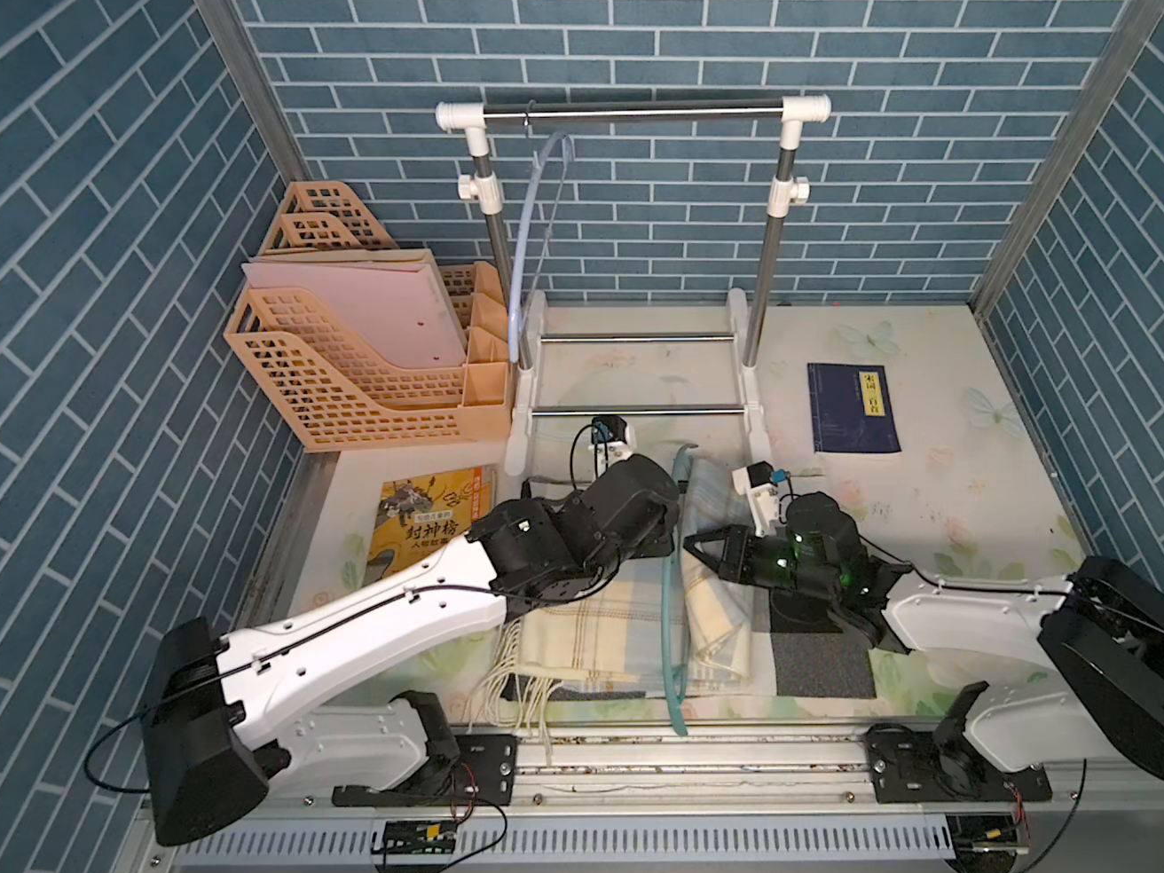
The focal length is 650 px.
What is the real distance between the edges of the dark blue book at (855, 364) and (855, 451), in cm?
16.5
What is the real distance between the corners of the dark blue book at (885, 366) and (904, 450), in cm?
15.8
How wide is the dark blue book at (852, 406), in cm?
13.9
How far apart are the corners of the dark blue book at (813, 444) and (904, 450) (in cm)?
14.1
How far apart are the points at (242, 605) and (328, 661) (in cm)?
63.3
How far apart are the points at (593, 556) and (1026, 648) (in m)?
0.348
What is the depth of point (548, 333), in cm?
119.0
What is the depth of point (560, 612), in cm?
84.5
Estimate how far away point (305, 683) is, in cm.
41.7
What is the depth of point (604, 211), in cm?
110.9
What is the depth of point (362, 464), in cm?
101.1
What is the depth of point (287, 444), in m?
1.036
